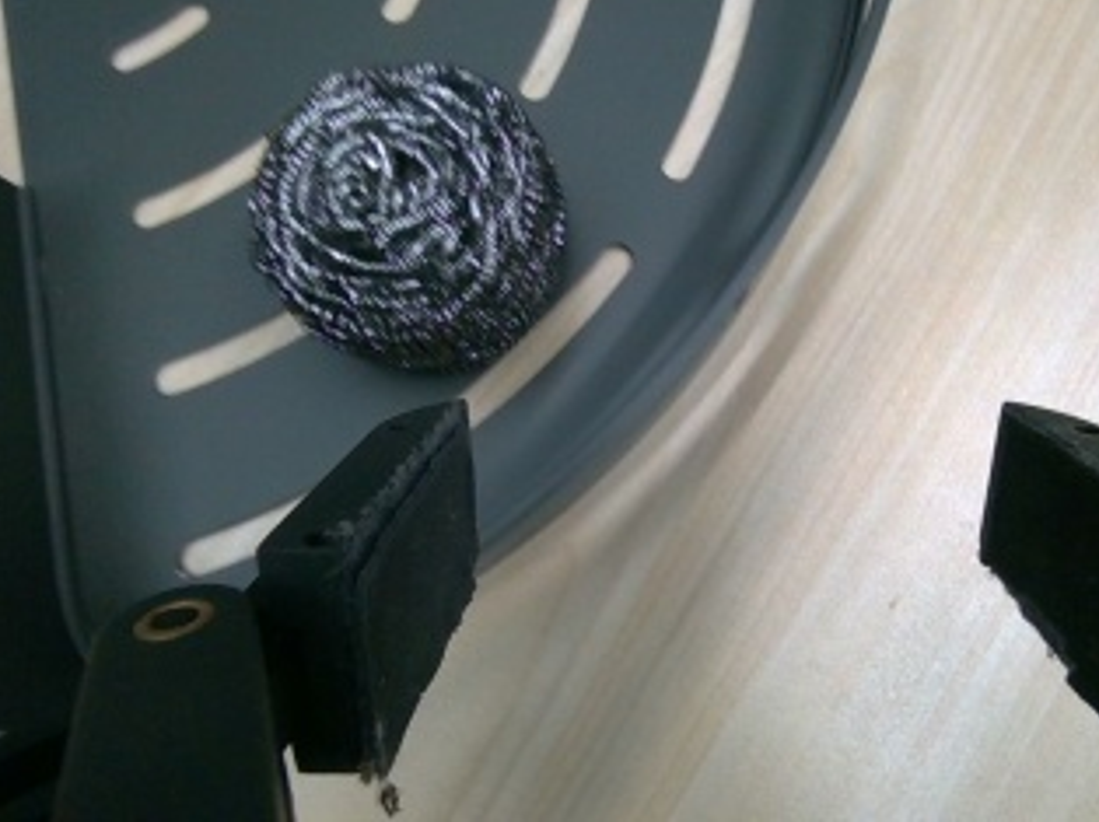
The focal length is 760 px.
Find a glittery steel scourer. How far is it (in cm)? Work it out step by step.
Position in the image: (411, 208)
Endpoints: (253, 216), (565, 216)
Apparent span = 565 - 253 = 312 px
Real span ≈ 5.8 cm
Distance from the camera = focal length * real span / apparent span = 760 * 5.8 / 312 = 14.1 cm
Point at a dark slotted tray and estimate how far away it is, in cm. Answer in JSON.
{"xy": [173, 463], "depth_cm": 16.5}
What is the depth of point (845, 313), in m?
0.18
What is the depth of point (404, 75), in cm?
14.3
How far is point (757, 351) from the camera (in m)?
0.18
